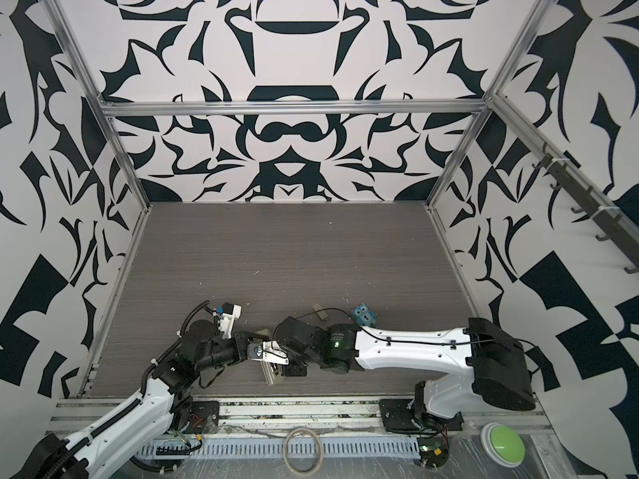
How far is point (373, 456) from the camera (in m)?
0.707
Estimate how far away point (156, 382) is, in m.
0.598
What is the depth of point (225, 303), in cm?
78.1
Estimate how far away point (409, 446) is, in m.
0.719
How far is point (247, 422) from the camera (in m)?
0.749
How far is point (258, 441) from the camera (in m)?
0.724
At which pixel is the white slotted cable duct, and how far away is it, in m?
(378, 446), 0.721 m
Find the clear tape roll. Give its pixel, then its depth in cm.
(321, 452), 69.4 cm
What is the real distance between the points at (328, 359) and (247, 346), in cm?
24.0
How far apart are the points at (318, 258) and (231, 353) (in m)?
0.469
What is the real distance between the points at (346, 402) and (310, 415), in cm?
9.9
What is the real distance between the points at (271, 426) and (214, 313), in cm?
31.0
